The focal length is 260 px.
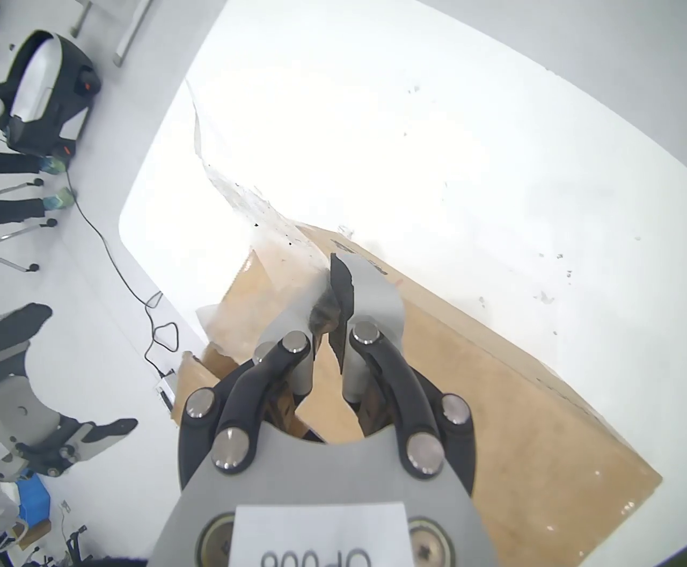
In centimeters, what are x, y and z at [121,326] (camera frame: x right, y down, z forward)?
(-120.7, 29.0, 144.2)

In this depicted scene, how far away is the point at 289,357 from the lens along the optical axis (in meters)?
0.081

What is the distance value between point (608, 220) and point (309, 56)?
0.414m

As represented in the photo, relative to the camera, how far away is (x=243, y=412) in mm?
65

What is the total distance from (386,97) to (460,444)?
365 mm

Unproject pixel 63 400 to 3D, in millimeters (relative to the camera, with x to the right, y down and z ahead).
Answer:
(-1929, 890, 1723)

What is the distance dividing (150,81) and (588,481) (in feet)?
6.272

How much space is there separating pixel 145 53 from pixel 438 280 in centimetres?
187.1

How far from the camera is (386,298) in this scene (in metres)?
0.098

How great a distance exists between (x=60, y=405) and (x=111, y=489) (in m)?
0.710

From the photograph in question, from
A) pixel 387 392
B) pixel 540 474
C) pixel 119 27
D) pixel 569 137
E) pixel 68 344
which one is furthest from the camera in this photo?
pixel 68 344

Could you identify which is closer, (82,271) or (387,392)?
(387,392)

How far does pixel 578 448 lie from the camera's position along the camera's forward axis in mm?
134

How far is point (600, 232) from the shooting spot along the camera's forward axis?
0.245 meters

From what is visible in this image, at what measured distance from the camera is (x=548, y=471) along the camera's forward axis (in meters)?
0.139

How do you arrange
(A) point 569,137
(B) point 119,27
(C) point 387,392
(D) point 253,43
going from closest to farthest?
1. (C) point 387,392
2. (A) point 569,137
3. (D) point 253,43
4. (B) point 119,27

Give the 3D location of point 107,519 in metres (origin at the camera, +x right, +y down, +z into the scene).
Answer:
(-1.663, 1.796, 1.705)

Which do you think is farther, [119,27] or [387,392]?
[119,27]

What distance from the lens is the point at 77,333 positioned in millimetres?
1594

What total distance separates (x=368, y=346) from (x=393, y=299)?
0.94 inches

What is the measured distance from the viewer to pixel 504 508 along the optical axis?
147 mm

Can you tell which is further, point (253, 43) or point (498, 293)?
point (253, 43)

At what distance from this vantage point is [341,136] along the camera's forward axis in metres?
0.338
